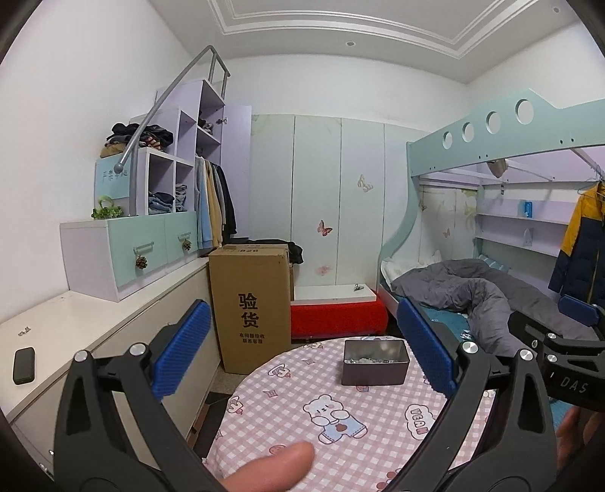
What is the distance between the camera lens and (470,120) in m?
0.98

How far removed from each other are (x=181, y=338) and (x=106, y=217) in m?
0.99

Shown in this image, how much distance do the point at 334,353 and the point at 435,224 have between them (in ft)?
6.14

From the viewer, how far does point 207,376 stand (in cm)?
108.4

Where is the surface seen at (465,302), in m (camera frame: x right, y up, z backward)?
(1.005, -0.431, -1.157)

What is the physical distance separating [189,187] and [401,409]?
4.741 ft

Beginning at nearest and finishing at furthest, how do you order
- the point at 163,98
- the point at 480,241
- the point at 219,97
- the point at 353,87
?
1. the point at 163,98
2. the point at 219,97
3. the point at 353,87
4. the point at 480,241

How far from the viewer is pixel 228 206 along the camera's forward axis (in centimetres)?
166.5

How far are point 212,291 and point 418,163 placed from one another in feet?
5.92

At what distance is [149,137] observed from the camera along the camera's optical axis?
0.84 meters

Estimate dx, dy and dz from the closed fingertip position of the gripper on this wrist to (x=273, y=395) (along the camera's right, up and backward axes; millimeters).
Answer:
(-63, -300, -267)

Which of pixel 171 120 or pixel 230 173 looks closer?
pixel 171 120

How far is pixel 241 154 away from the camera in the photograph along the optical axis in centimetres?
176.2

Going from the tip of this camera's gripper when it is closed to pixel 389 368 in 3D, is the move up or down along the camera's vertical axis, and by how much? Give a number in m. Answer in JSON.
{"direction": "down", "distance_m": 0.243}

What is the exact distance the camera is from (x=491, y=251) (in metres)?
1.81

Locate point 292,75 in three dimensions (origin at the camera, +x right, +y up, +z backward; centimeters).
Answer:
(-10.8, 144.1, -178.6)

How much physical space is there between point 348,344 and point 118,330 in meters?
0.65

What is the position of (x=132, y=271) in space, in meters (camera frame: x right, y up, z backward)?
(-0.654, -0.144, -0.706)

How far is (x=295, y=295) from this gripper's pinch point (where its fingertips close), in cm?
171.1

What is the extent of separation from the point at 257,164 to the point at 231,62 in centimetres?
113.8

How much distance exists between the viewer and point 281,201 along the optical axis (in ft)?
6.25

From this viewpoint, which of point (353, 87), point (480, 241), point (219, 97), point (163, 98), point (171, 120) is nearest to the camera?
point (163, 98)

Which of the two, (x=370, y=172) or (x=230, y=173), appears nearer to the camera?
(x=230, y=173)

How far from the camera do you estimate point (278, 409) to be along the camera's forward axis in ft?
1.17

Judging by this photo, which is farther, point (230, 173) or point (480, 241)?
point (480, 241)

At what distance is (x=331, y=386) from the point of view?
42.6cm

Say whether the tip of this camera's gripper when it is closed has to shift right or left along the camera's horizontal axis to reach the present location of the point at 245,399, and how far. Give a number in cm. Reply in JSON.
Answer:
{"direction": "left", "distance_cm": 11.9}
